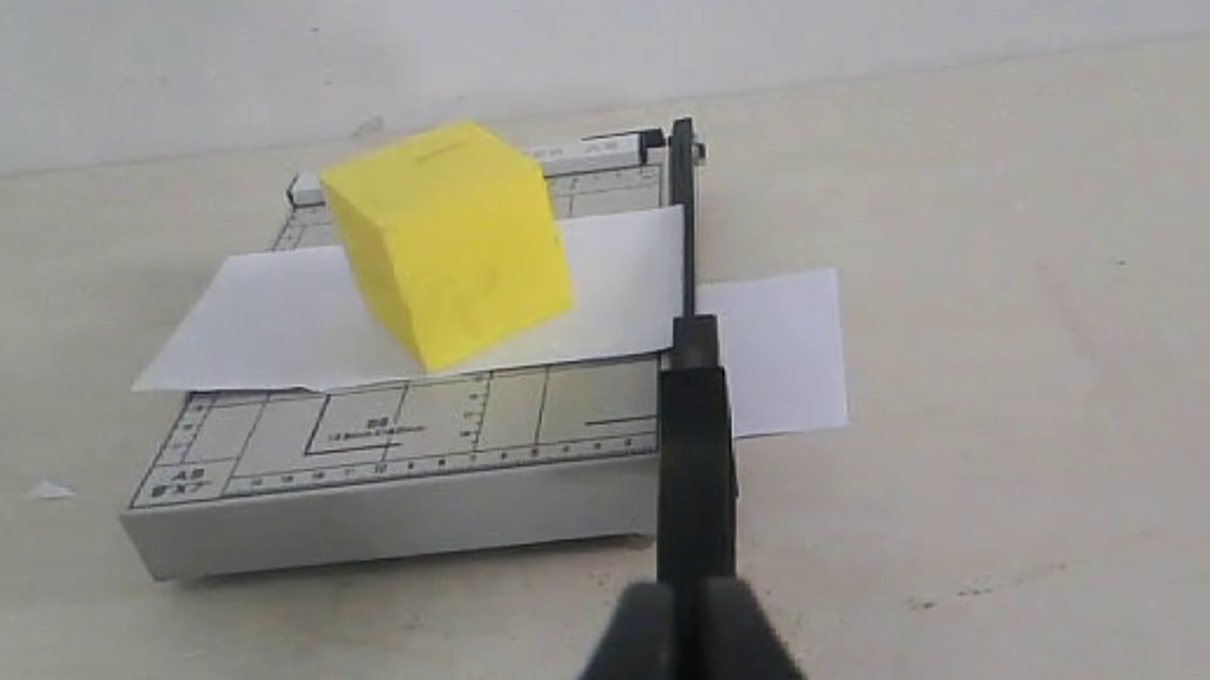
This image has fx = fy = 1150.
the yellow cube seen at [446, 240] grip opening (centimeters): 7.7
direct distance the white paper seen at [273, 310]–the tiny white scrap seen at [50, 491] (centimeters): 10.7
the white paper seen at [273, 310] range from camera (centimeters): 46.0
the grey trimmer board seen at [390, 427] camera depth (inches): 15.3
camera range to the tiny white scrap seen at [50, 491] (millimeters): 447
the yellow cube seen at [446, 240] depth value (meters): 0.390
